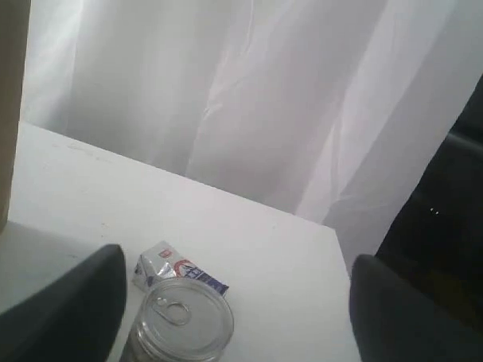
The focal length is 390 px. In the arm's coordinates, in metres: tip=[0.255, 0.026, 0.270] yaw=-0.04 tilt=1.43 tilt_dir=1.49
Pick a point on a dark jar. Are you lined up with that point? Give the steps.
Dark jar: pixel (180, 335)
Going straight down, the gripper lands: below the image
Gap right in the image ≈ 0.007 m
Gap up in the image ≈ 0.106 m
Image right, in the arm's axes = (cos(yaw), sin(yaw)) = (cos(-0.04), sin(-0.04)) = (0.999, -0.040)
Image up, in the arm's axes = (-sin(yaw), cos(yaw)) = (0.040, 0.999)
Move = gap right · image right + gap up · image up = 0.007 · (0.999, -0.040) + 0.106 · (0.040, 0.999) = (0.011, 0.106) m
Goal = tip + move = (0.255, 0.026) + (0.011, 0.106) = (0.266, 0.132) m
Distance to move = √(0.011² + 0.106²) = 0.107 m
Lined up (within 0.02 m)? 0.107 ≥ 0.02, so no
